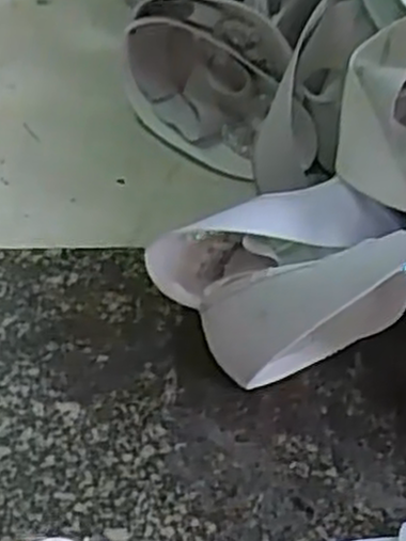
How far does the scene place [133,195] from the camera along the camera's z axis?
61.9 centimetres

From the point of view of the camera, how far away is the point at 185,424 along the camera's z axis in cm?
47.0

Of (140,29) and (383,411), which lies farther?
(140,29)

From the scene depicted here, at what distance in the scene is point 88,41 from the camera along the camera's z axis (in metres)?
0.732

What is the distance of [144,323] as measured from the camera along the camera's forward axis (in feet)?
1.701

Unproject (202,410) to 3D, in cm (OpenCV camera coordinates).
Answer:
(0.0, 8.1, 47.8)

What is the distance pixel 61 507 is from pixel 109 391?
0.079 metres

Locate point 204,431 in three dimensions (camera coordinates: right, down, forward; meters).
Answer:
(0.001, 0.091, 0.467)

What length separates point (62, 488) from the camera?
43.6cm

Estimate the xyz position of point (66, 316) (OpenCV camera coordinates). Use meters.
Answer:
(-0.085, 0.029, 0.515)

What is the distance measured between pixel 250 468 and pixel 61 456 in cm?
10.5

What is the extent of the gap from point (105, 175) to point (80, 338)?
16.5 centimetres

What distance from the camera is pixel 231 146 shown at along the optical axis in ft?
2.189

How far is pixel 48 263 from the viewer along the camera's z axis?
54.3 centimetres

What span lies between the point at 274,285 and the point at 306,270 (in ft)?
0.062

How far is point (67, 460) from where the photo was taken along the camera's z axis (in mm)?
448

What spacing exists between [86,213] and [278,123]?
0.486 feet

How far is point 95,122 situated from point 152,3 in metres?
0.092

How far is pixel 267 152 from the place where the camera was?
62.9 cm
